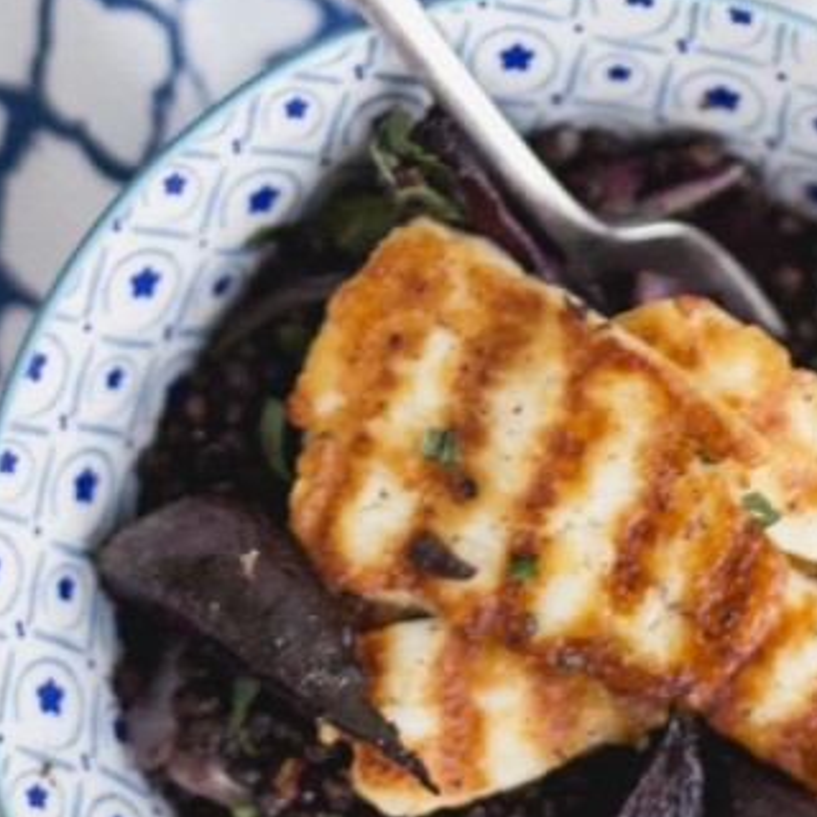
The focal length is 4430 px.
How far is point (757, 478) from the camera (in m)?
0.60
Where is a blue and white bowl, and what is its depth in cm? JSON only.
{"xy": [813, 159], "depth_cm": 63.7}
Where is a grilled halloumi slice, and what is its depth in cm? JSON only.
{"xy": [588, 517], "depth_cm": 60.2}
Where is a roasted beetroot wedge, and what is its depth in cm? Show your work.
Location: (251, 608)
Edges: (134, 517), (430, 779)
Apparent span = sqrt((430 - 134)**2 + (779 - 517)**2) = 395 px
Real span ~ 5.4 cm
Distance from the camera = focal length * real span / apparent span = 4430 * 5.4 / 395 = 60.6 cm
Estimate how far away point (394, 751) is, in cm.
59.5
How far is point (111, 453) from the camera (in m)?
0.63
